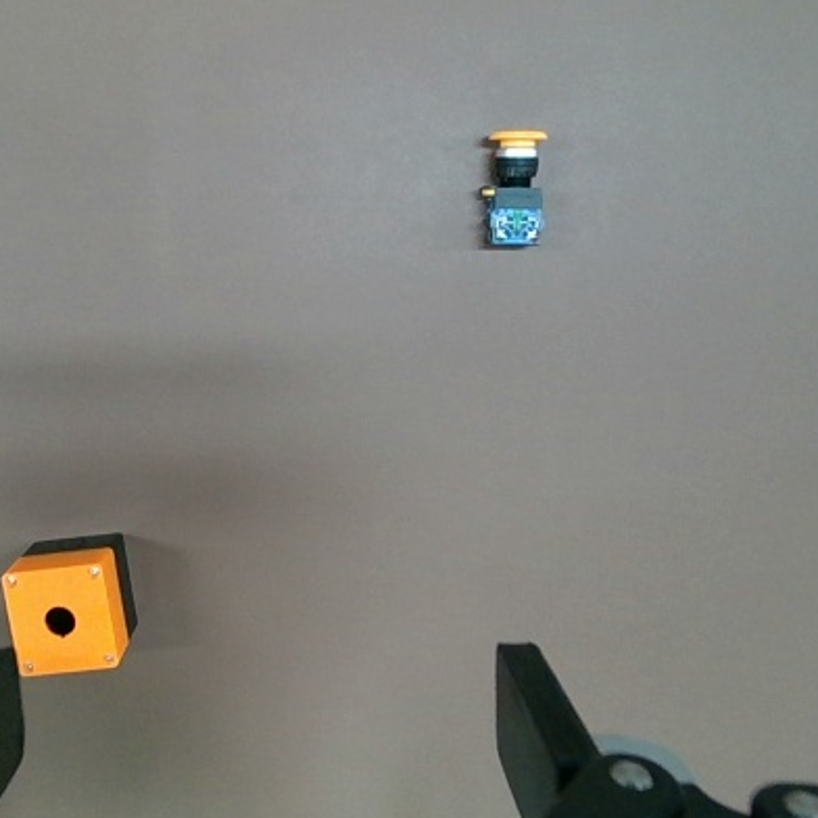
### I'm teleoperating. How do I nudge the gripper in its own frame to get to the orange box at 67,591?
left: 15.5 cm, down: 14.2 cm, forward: 38.4 cm

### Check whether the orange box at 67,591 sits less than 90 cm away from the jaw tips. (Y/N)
Y

